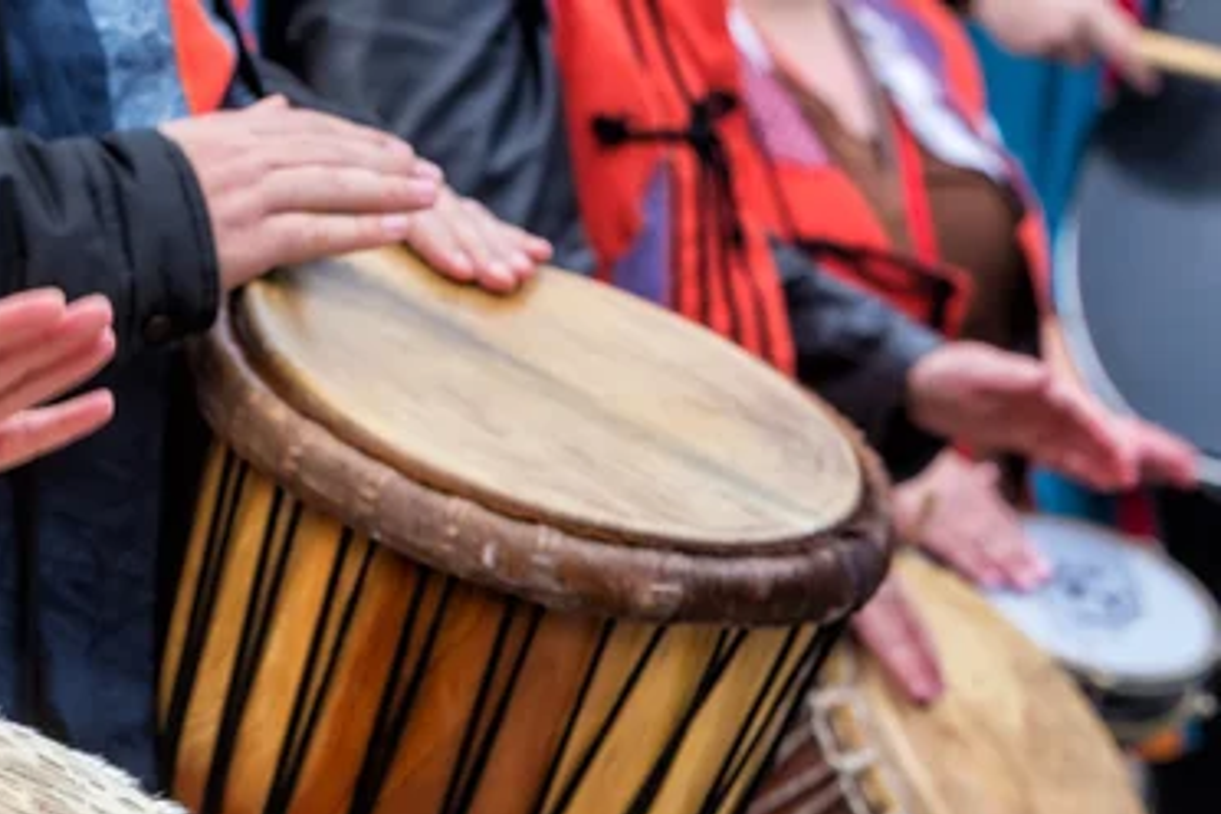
### What's your best estimate of how long the drum rim @ column 546, row 549 is? Round it.
0.3 meters

### The drum head @ column 553, row 405 length? Round it.
0.3 meters

